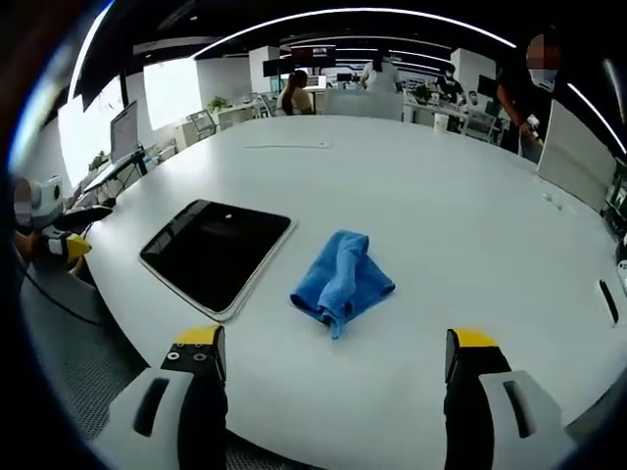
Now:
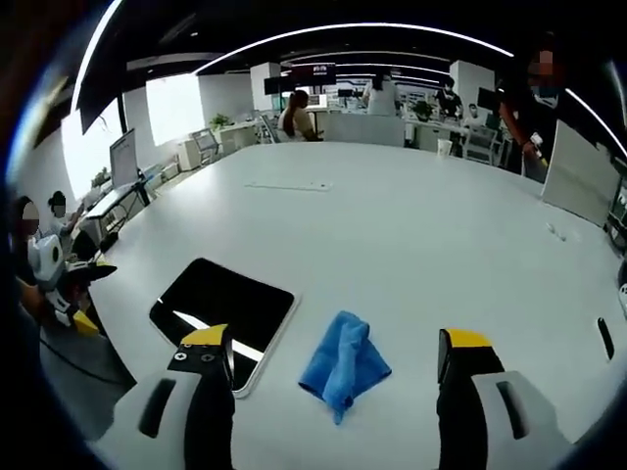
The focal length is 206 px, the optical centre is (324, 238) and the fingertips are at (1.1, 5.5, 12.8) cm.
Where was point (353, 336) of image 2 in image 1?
[352, 244]
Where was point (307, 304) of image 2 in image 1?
[303, 229]
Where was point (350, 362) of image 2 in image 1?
[349, 267]
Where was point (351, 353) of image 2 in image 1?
[350, 259]
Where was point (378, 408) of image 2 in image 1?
[381, 326]
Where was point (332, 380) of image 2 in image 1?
[330, 285]
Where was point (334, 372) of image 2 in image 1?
[332, 279]
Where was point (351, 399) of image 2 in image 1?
[351, 308]
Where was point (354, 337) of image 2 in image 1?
[353, 244]
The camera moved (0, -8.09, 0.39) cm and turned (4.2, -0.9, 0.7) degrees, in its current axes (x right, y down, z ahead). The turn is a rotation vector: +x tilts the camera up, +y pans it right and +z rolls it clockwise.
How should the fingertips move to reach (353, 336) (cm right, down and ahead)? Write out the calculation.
Same point in image 1: (352, 244)
Lens distortion: too large to triangulate
Depth by eye ~ 20.2 cm
Right of the camera ~ 3.1 cm
Down from the camera ~ 10.5 cm
Offset = (right, down, depth) - fingertips = (3.1, 10.5, 20.2) - (1.1, 5.5, 12.8) = (2.0, 5.0, 7.4) cm
Between the fingers? no
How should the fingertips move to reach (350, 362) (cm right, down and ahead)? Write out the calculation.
Same point in image 1: (349, 267)
Lens distortion: too large to triangulate
Depth by eye ~ 17.6 cm
Right of the camera ~ 2.6 cm
Down from the camera ~ 12.3 cm
Offset = (right, down, depth) - fingertips = (2.6, 12.3, 17.6) - (1.1, 5.5, 12.8) = (1.5, 6.8, 4.8) cm
Between the fingers? no
